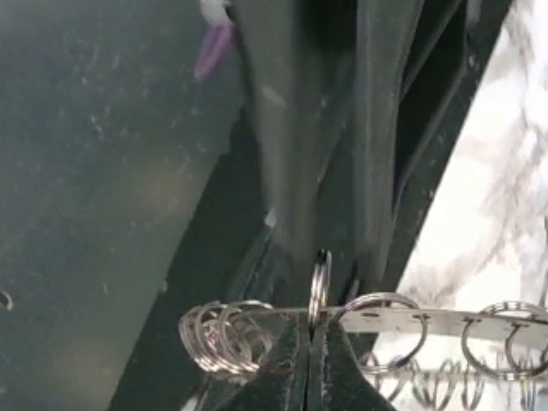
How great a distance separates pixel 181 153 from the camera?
0.48 metres

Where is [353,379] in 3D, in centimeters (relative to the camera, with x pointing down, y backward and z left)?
(2.8, -10.6, -1.3)

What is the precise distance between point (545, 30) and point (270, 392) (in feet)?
1.16

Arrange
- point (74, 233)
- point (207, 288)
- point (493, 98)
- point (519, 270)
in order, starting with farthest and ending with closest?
point (74, 233)
point (207, 288)
point (493, 98)
point (519, 270)

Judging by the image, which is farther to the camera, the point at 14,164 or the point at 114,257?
the point at 14,164

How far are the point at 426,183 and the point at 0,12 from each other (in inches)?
18.03

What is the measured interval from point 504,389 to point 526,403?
13mm

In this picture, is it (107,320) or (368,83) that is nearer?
(368,83)

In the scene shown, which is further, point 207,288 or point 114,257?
point 114,257

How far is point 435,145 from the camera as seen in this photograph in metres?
0.40

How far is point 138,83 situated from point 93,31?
0.270ft

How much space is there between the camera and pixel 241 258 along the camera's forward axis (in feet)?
1.41

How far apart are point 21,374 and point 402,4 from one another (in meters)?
0.43

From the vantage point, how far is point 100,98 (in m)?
0.55

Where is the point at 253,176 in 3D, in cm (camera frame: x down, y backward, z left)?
(-1.9, -44.8, 1.3)

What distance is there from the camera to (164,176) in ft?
1.59

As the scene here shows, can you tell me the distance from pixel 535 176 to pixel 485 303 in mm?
76

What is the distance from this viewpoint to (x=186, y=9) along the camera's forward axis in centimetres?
53.7

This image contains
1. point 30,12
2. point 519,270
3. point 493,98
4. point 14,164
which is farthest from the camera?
point 30,12

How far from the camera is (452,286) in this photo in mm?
359

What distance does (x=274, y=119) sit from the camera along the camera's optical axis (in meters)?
0.14

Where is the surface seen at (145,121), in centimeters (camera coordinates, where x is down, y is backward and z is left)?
(-6.1, -51.4, 9.4)

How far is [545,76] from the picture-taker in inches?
14.83
